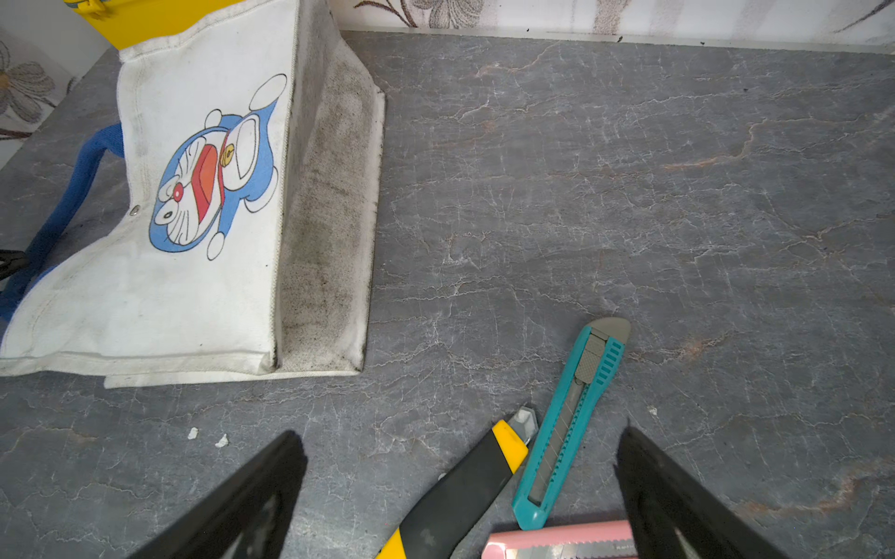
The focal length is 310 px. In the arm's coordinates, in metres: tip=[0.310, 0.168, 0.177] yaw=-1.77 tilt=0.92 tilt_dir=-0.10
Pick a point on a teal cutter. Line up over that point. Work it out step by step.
Teal cutter: at (592, 365)
Going straight down, the gripper lands at: (484, 442)
Gap right in the image ≈ 0.085 m
Gap up in the image ≈ 0.050 m
Image right, in the arm's axes = (cos(yaw), sin(yaw)) = (cos(-1.77), sin(-1.77)) = (-0.198, -0.980)
Image up, in the arm's axes = (-sin(yaw), cos(yaw)) = (0.980, -0.198)
Move = gap right * image right + gap up * image up = 0.085 * (-0.198, -0.980) + 0.050 * (0.980, -0.198) = (0.032, -0.093) m
Target = tip + move = (0.310, 0.168) + (0.032, -0.093) = (0.342, 0.075) m
Length of the move = sqrt(0.032^2 + (-0.093)^2) = 0.098 m
Lined up before moving (within 0.02 m)? 0.098 >= 0.02, so no
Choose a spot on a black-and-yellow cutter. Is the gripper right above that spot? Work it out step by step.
Black-and-yellow cutter: at (427, 536)
Going straight down, the gripper lands at: (484, 442)
Gap right in the image ≈ -0.040 m
Gap up in the image ≈ -0.054 m
Image right, in the arm's axes = (cos(yaw), sin(yaw)) = (cos(-1.77), sin(-1.77)) = (-0.198, -0.980)
Image up, in the arm's axes = (-sin(yaw), cos(yaw)) = (0.980, -0.198)
Move = gap right * image right + gap up * image up = -0.040 * (-0.198, -0.980) + (-0.054) * (0.980, -0.198) = (-0.045, 0.050) m
Target = tip + move = (0.310, 0.168) + (-0.045, 0.050) = (0.265, 0.218) m
Length of the move = sqrt((-0.045)^2 + 0.050^2) = 0.067 m
Lined up (within 0.02 m)? 0.067 >= 0.02, so no
